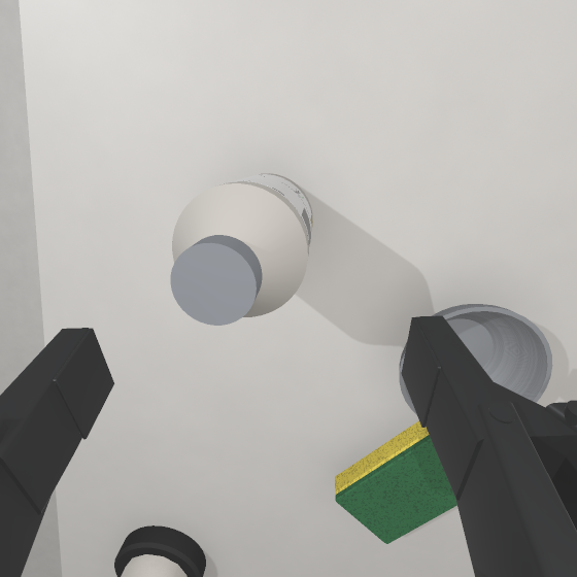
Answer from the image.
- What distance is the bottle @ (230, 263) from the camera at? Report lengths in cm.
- About 12.2 centimeters.
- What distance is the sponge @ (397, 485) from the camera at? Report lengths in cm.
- About 29.3 centimeters.
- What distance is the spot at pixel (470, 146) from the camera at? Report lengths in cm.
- About 22.9 centimeters.
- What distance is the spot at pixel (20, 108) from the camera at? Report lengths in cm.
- About 106.8 centimeters.
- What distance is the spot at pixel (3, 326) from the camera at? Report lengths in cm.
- About 133.1 centimeters.
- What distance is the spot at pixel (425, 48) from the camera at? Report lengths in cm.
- About 21.3 centimeters.
